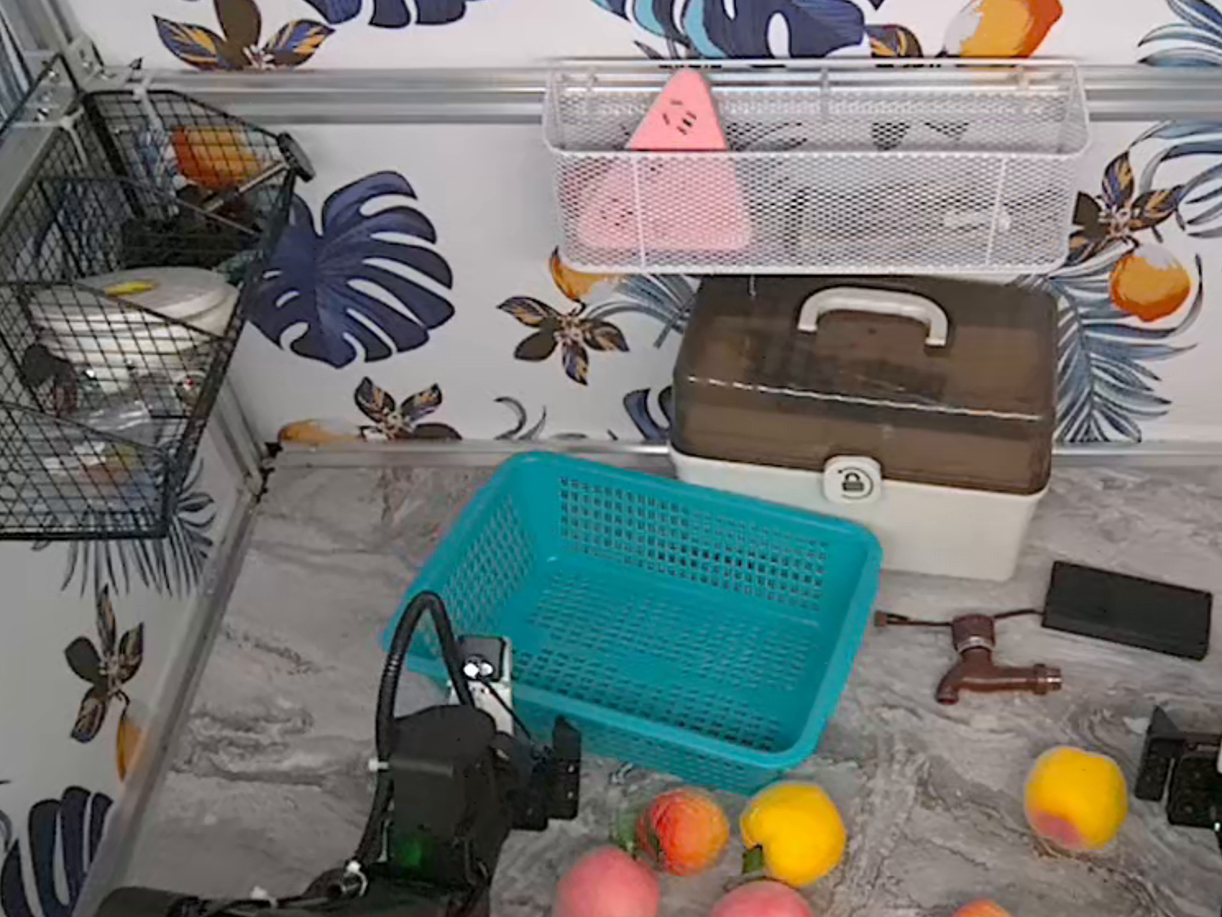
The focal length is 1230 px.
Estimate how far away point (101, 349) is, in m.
0.824
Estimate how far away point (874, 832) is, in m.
0.978
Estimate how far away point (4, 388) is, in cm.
81.9
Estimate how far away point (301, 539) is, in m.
1.176
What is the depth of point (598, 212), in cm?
91.9
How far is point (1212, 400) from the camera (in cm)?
124.6
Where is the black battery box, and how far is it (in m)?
(1096, 602), 1.107 m
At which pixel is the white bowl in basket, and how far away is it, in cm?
(148, 331), 81.5 cm
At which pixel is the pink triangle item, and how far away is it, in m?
(674, 188), 0.918 m
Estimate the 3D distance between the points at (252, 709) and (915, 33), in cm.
77.6
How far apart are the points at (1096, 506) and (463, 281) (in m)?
0.639
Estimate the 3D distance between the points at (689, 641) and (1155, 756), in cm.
41.1
